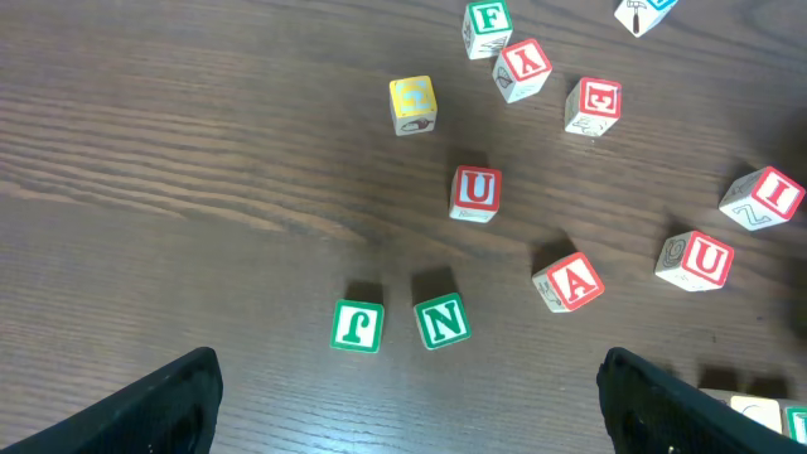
Input: How wide is the green-edged block at <441, 317> where the fingers would close on it, in centimeters?
Output: 2.9 cm
Input: Camera-to-green-edged block at <441, 317> range, in centimeters?
Output: 25.8 cm
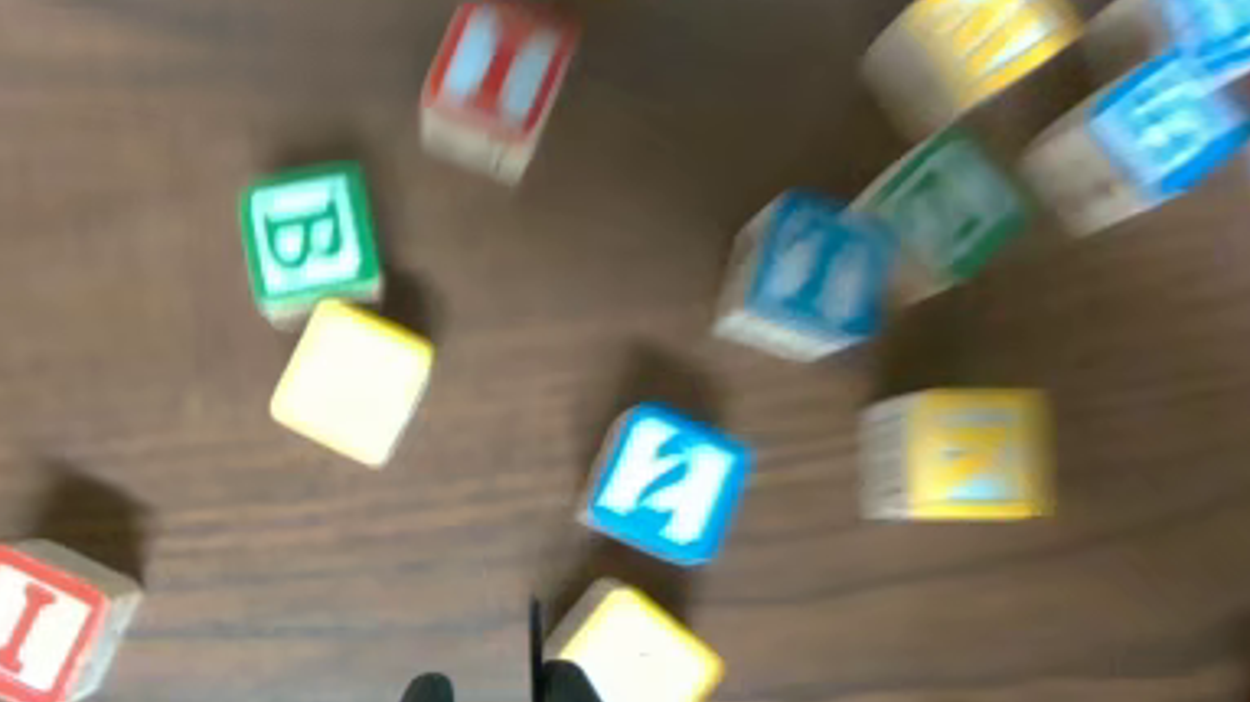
Input: Camera-to-green-edged block at <311, 256> range, in centimeters?
Output: 25.5 cm
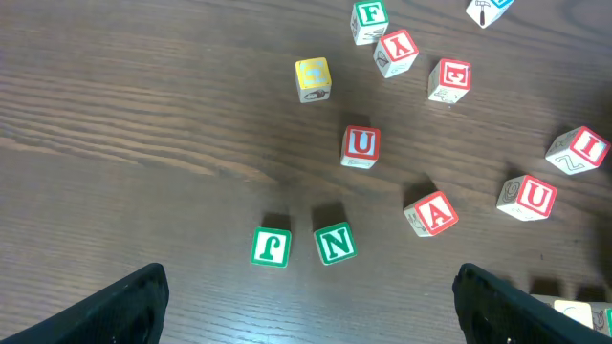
Input: Camera-to-green-edged block at <337, 247> range, in centimeters?
Output: 25.6 cm
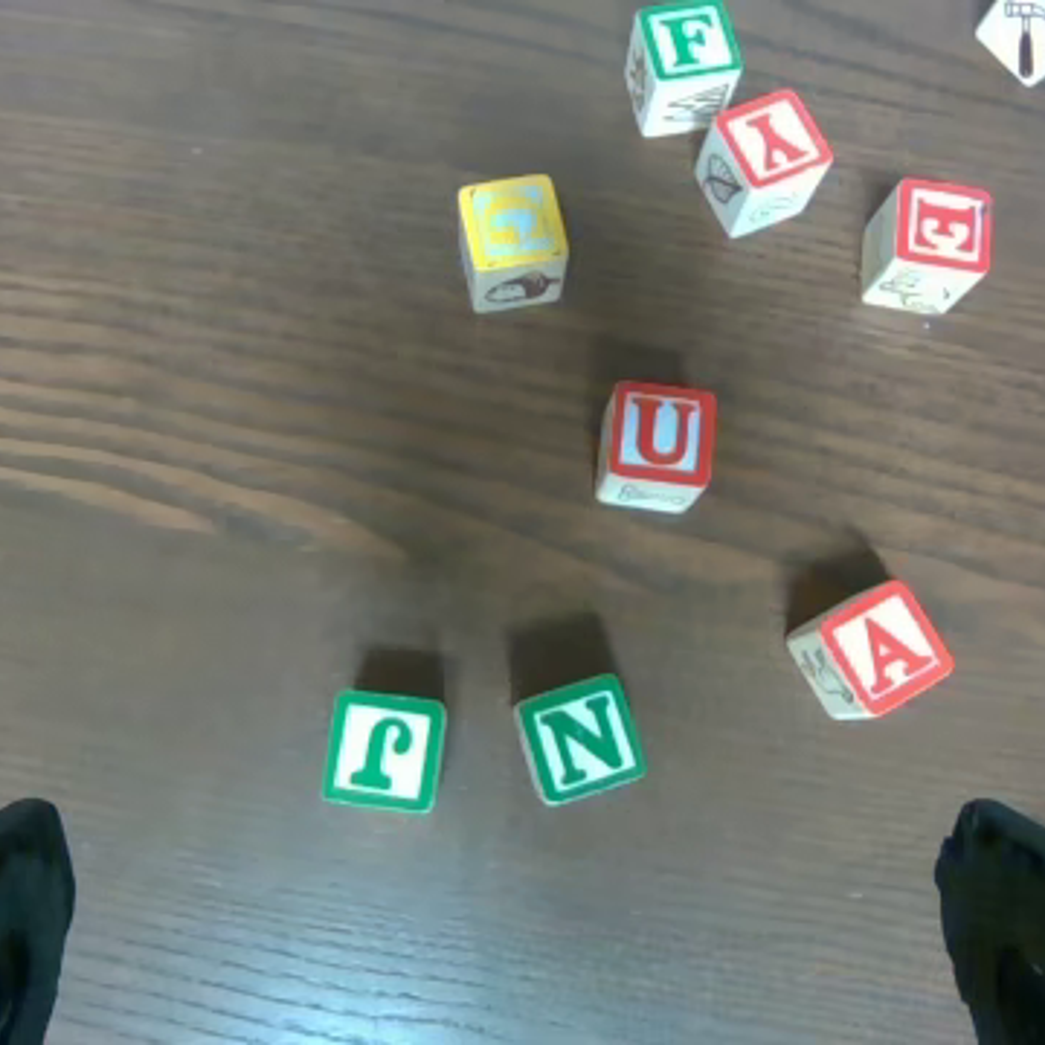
Input: Camera-to-green-edged block at <579, 730> range, in centimeters?
Output: 25.7 cm
